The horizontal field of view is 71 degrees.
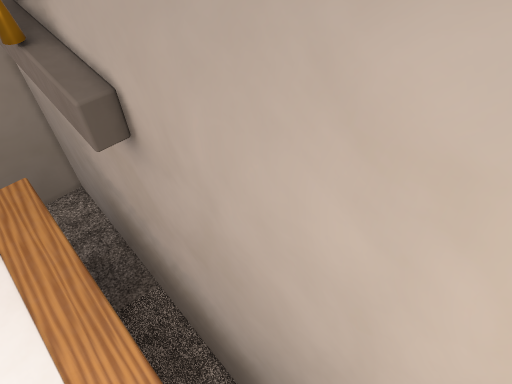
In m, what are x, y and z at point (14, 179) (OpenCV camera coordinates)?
(-1.568, -0.081, 2.339)

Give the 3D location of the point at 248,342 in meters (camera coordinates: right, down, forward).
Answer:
(-0.024, 0.482, 1.154)

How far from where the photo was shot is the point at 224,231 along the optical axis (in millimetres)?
778

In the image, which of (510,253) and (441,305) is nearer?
(510,253)

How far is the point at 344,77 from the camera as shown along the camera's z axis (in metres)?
0.319

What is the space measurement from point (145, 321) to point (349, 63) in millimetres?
2054

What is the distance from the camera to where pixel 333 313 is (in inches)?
22.79

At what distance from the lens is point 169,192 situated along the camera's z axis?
0.953m

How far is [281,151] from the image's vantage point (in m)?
0.454

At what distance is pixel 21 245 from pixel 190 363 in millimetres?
1010

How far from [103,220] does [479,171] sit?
2568 millimetres

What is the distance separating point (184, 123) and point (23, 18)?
0.823 meters

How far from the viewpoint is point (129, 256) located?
2.322m

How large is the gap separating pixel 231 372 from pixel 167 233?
3.110 feet

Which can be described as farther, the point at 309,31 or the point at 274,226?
the point at 274,226

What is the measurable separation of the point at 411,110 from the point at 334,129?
0.089m

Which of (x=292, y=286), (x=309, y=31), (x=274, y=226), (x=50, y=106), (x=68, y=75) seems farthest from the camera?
(x=50, y=106)

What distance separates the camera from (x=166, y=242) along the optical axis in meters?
1.339

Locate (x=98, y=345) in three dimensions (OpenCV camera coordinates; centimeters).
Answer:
(-53.3, 51.9, 121.8)

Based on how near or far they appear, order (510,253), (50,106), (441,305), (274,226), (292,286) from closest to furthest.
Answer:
(510,253), (441,305), (274,226), (292,286), (50,106)

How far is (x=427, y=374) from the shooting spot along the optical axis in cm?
46.2

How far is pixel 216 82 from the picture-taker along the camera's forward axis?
1.601 ft
